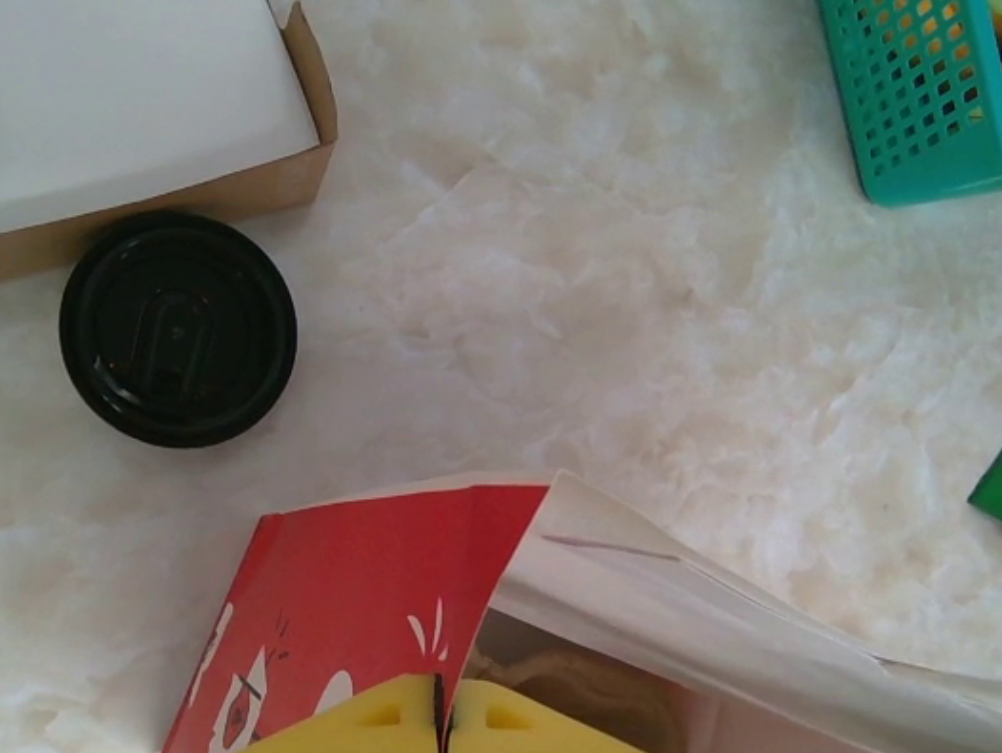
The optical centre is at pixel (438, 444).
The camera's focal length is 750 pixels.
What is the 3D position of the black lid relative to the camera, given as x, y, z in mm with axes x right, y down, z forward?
(-105, -44, 302)
